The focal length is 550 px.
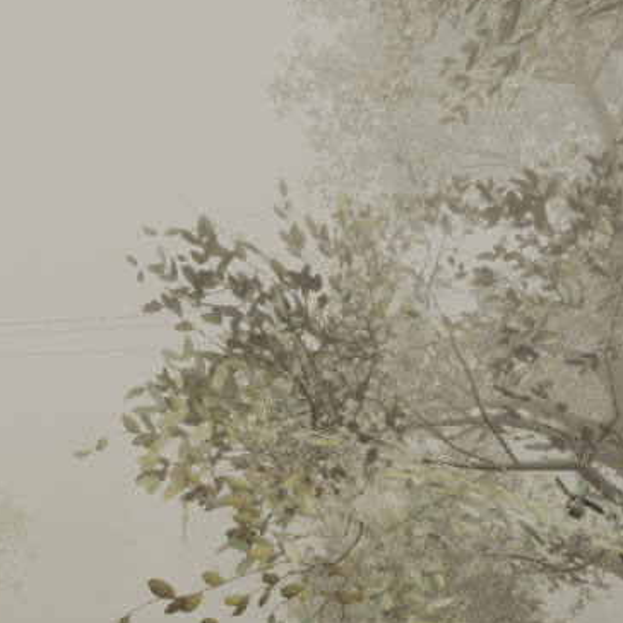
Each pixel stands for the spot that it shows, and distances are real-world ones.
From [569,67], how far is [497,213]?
3.04 m

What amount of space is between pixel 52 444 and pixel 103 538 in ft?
31.5

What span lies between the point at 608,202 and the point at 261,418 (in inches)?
141

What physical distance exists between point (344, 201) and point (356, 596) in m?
3.59

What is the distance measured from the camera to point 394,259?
4.73 meters

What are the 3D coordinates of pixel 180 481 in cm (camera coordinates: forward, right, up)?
(351, -83, -111)

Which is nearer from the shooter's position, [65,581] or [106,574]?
[65,581]

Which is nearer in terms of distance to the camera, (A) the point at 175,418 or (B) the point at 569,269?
(A) the point at 175,418

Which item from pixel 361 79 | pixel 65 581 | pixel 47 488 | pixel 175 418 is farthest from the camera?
pixel 47 488

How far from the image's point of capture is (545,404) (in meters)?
7.59

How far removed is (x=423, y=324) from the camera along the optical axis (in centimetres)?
981

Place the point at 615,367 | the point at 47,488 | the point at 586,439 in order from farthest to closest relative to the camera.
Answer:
the point at 47,488, the point at 615,367, the point at 586,439

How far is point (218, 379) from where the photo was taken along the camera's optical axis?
3717 millimetres

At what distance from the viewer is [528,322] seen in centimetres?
497

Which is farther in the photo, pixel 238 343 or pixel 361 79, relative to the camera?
pixel 361 79

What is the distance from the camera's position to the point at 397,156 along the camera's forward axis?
6.55 m

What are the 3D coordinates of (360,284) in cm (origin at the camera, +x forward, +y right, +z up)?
(453, 42, 19)

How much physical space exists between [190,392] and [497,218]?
3.22 m
